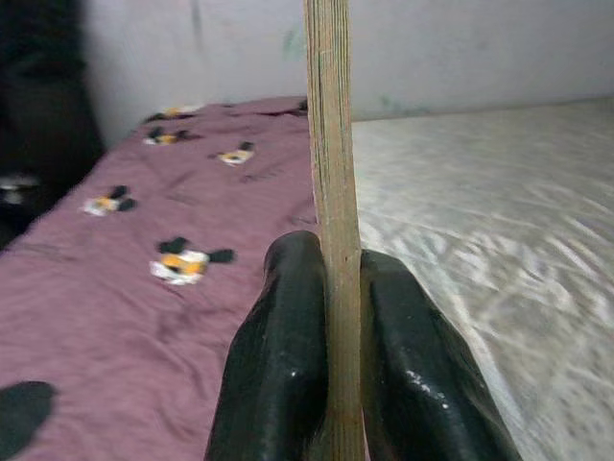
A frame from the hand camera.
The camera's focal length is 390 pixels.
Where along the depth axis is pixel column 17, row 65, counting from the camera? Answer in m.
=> Close to 0.903 m.
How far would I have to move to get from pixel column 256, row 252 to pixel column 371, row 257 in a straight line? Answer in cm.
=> That's roughly 54.4 cm.
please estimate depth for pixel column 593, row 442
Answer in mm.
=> About 341 mm from the camera.
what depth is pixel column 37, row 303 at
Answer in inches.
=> 22.0 in, roughly.
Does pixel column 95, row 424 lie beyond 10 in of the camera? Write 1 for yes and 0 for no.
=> 1
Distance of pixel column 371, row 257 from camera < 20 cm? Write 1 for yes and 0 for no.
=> 1
